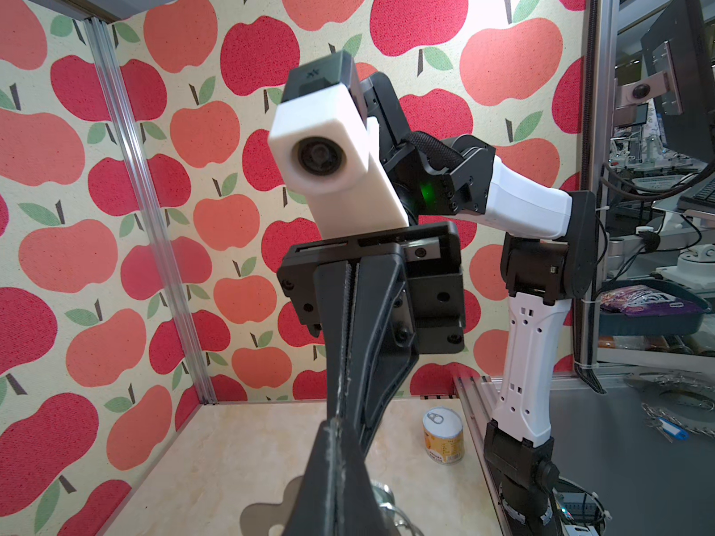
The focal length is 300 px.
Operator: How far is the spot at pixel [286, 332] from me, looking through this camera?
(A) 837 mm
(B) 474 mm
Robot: A
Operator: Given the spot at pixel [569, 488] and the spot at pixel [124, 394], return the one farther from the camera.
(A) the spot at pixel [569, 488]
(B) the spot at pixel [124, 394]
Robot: B
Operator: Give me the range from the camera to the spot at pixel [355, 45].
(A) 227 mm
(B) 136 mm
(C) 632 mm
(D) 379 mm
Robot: C
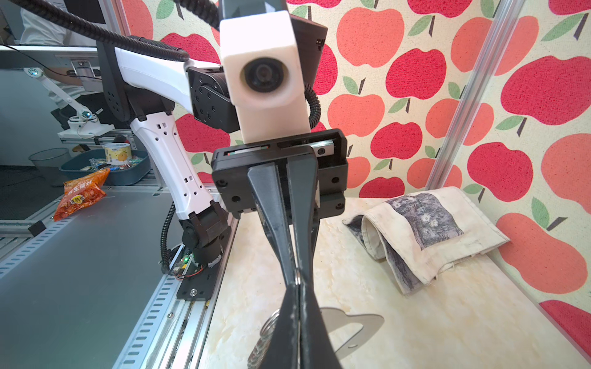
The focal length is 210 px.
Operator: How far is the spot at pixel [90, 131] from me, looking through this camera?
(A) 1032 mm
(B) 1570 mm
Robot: A
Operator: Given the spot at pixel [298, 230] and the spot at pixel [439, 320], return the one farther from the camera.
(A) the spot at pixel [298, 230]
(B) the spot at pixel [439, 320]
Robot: B
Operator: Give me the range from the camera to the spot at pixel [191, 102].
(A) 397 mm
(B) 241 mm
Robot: B
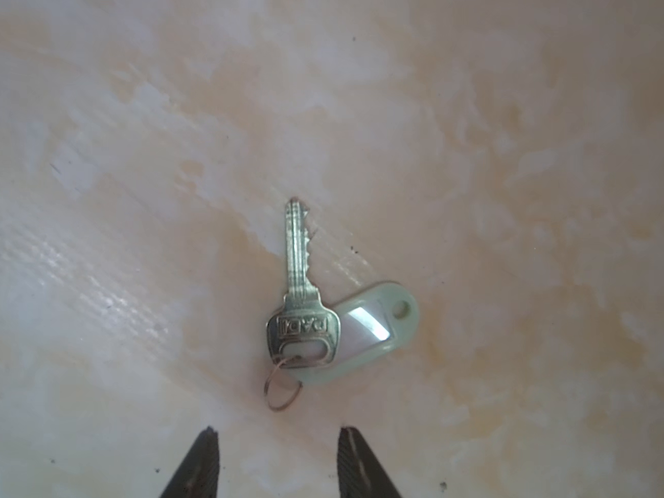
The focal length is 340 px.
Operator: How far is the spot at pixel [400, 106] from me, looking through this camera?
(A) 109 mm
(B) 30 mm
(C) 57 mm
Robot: A
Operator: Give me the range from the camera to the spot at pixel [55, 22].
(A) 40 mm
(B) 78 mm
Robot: B
